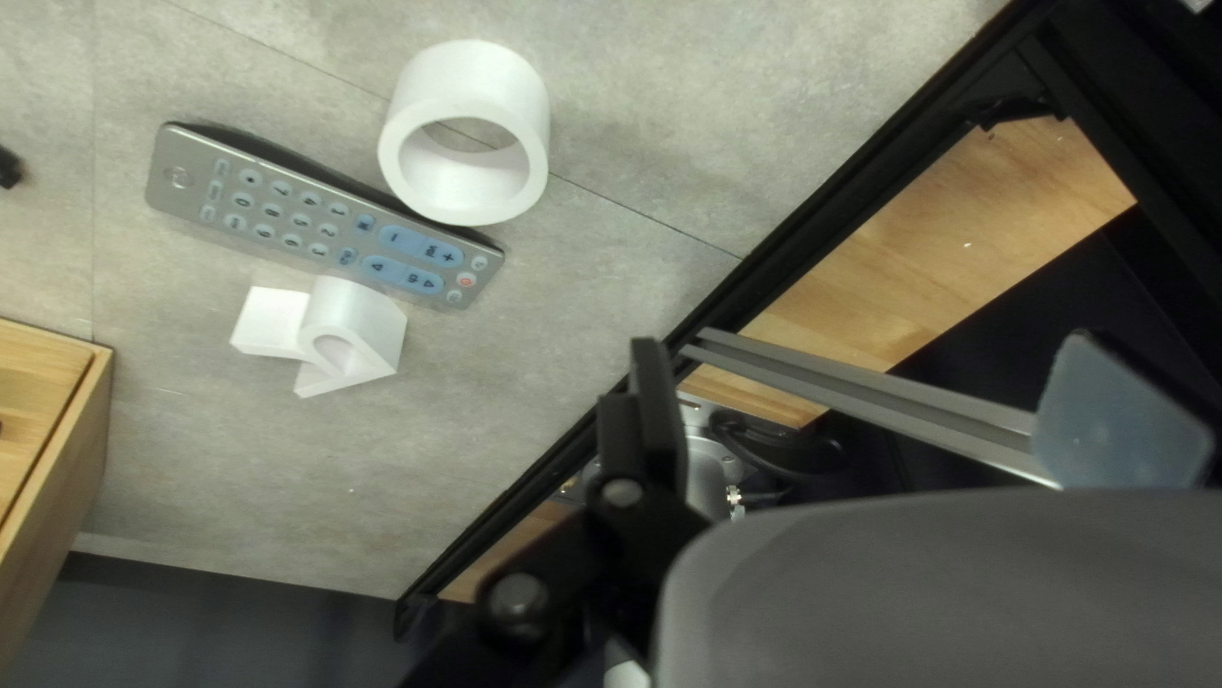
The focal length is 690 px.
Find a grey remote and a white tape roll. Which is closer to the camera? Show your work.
Grey remote: pixel (305, 227), depth ≈ 31.3 cm
White tape roll: pixel (466, 88), depth ≈ 25.0 cm
Compare the depths: 25.0 < 31.3
Closer: white tape roll
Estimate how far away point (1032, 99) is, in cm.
25.3
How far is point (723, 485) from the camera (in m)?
0.537
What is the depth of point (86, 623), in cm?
73.2
